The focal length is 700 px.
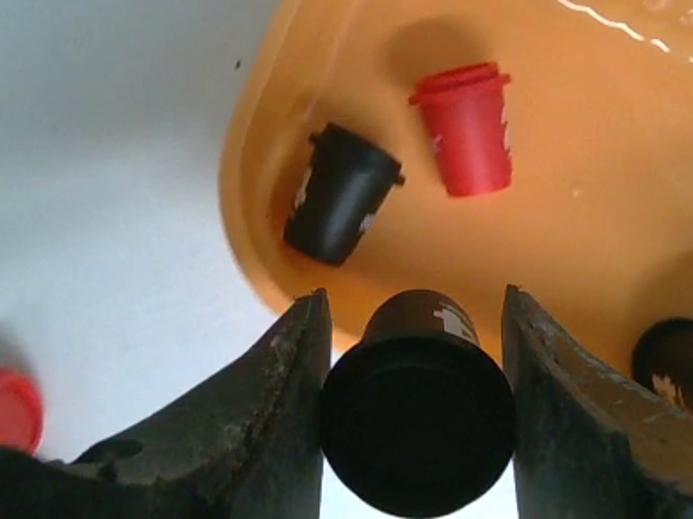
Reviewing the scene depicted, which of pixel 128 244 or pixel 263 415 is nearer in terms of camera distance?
pixel 263 415

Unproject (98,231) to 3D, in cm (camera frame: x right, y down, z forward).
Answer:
(-9.0, -1.0, 25.7)

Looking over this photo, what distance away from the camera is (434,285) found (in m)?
0.26

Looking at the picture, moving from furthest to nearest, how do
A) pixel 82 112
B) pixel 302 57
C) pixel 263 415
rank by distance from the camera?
pixel 82 112 > pixel 302 57 > pixel 263 415

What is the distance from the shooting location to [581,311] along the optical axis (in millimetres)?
267

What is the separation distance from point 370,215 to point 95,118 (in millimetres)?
108

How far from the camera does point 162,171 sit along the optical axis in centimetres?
25.7

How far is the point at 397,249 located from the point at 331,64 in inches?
2.85

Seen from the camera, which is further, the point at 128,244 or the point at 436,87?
the point at 128,244

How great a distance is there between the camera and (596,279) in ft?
0.88

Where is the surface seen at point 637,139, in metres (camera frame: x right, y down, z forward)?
(0.114, -0.047, 0.264)

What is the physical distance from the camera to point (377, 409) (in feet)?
0.40

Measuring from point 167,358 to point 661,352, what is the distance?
0.18m

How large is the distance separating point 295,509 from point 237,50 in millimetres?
191

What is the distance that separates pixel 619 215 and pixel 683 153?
36 millimetres

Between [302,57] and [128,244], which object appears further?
[128,244]

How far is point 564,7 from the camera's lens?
25.8 cm

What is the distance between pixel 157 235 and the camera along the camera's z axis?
25.8cm

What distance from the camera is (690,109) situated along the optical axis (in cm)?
26.4

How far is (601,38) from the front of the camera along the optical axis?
260 millimetres

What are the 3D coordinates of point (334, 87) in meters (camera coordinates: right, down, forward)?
(-0.004, -0.063, 0.253)

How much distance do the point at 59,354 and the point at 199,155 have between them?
88 mm

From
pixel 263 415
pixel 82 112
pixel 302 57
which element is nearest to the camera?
pixel 263 415
